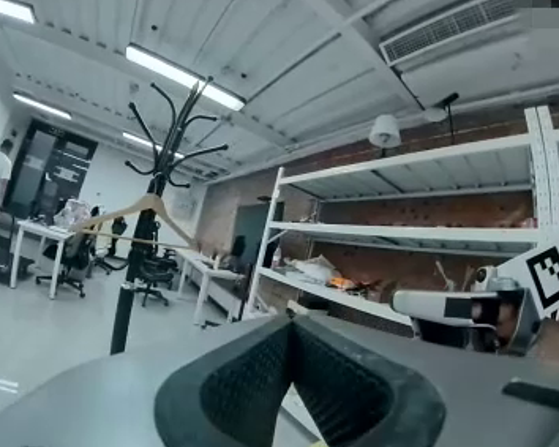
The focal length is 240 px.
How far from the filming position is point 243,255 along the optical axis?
116.73 inches

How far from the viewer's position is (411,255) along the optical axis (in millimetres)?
1715

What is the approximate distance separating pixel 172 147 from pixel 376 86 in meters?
2.093

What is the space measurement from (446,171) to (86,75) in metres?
4.459

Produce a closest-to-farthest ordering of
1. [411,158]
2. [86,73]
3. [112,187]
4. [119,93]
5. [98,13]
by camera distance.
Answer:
1. [411,158]
2. [98,13]
3. [86,73]
4. [119,93]
5. [112,187]

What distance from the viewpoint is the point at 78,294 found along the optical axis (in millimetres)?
2565

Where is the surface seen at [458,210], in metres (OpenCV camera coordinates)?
(1.284, -0.071, 1.473)

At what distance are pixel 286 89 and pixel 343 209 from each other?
145.0 centimetres

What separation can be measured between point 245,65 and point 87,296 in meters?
3.437

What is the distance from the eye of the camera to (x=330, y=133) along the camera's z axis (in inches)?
110.77

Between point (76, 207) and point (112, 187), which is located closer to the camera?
point (76, 207)

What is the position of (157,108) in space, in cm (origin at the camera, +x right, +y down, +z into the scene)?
(-197.3, -181.8, 332.2)

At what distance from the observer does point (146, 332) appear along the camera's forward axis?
2.348 m

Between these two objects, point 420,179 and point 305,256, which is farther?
point 305,256

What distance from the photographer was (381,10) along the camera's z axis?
122.0cm

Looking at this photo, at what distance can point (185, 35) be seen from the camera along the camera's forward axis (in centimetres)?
178.3

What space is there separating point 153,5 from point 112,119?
3.012m

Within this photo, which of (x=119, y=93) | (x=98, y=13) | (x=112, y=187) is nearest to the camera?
(x=98, y=13)

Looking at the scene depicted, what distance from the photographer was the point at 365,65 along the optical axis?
177.9 centimetres

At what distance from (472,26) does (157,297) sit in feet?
15.552

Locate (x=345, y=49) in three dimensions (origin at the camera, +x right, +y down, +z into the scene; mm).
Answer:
(551, -1451, 1666)

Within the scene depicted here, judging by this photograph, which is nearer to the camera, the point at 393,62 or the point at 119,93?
the point at 393,62

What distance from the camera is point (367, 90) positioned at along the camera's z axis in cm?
209.0
